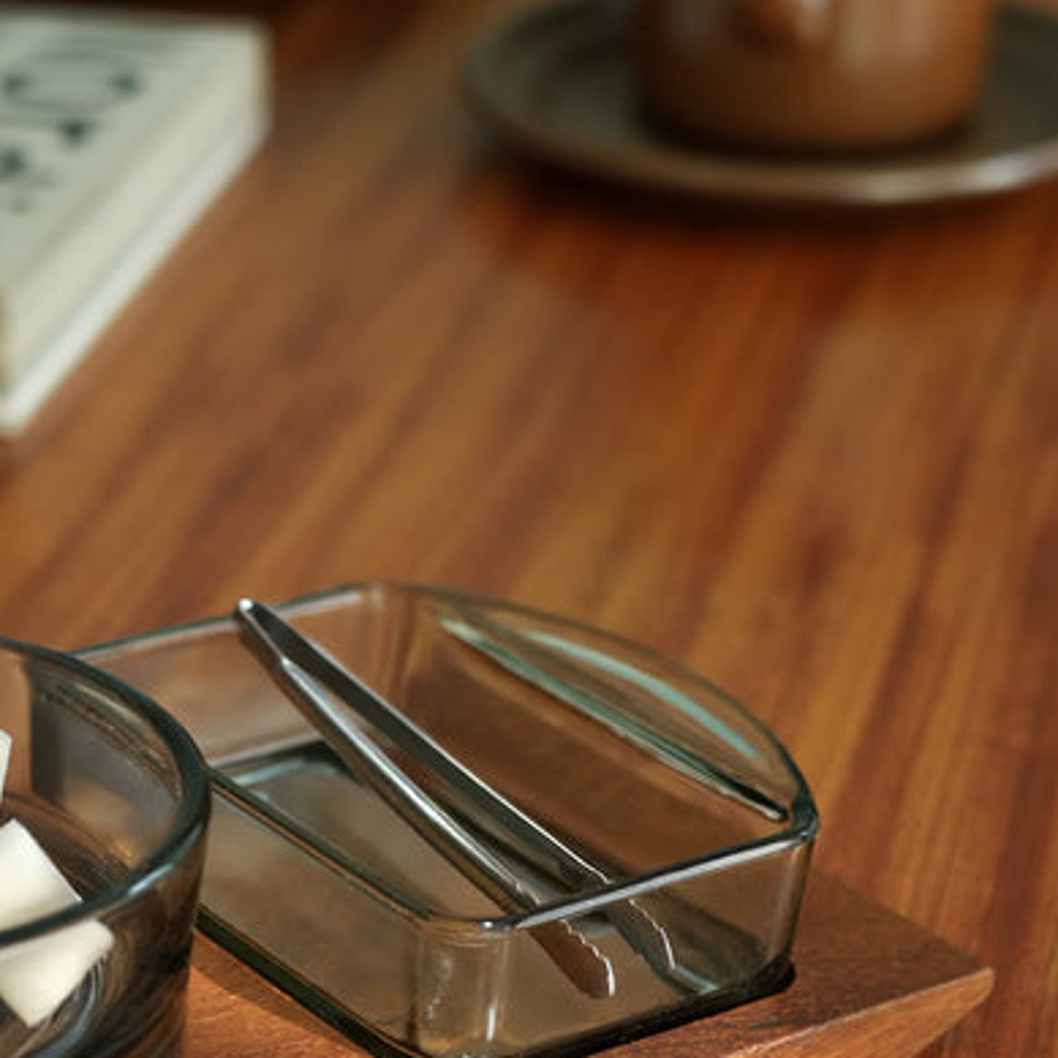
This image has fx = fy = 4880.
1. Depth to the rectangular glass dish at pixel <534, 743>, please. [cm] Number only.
74.1
